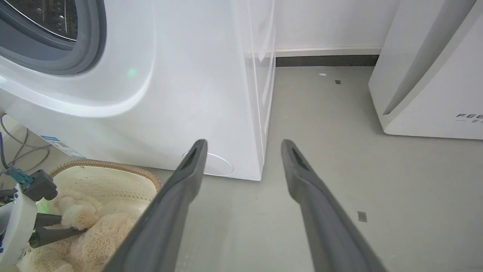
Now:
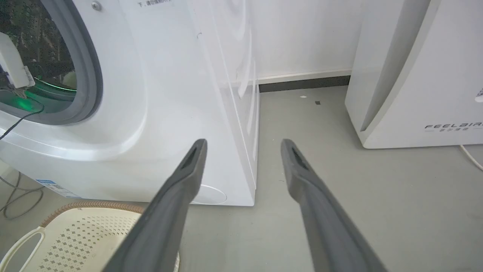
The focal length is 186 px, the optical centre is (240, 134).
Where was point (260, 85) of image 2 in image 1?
[277, 58]
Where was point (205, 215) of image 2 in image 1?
[209, 185]
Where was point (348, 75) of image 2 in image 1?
[377, 55]
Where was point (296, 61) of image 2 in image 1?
[320, 33]
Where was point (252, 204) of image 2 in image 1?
[259, 179]
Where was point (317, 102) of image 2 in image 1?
[337, 82]
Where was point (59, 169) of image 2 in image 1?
[63, 126]
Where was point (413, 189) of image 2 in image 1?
[432, 181]
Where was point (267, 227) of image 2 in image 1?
[272, 204]
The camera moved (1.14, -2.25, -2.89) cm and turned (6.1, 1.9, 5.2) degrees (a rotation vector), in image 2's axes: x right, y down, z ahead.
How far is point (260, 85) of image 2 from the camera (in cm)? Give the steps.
Same point in image 1: (277, 58)
Lens distortion: small
Without the rotation = (277, 58) rotated by (-6.1, -1.9, -5.2) degrees = (264, 78)
Disparity in y = 78 - 85 = -7 px, too small to triangulate
Estimated depth ~ 81.1 cm
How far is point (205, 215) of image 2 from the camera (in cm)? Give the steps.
Same point in image 1: (209, 185)
Lens distortion: small
Without the rotation = (209, 185) rotated by (-6.1, -1.9, -5.2) degrees = (207, 210)
Disparity in y = 210 - 215 = -5 px, too small to triangulate
Estimated depth ~ 48.2 cm
